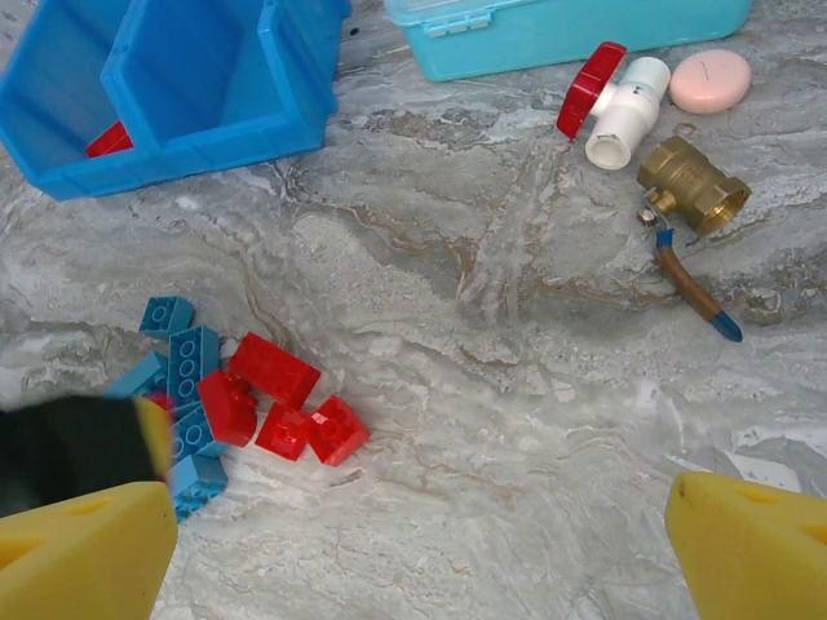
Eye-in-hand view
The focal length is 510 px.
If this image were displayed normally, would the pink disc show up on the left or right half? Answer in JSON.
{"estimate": "right"}
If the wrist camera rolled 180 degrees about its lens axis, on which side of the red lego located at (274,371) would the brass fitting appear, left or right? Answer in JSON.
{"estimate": "left"}
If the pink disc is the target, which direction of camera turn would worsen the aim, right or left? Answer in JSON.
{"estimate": "left"}
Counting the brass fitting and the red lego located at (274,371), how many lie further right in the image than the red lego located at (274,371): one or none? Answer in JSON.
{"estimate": "one"}
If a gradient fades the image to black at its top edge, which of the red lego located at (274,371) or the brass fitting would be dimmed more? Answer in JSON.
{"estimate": "the brass fitting"}
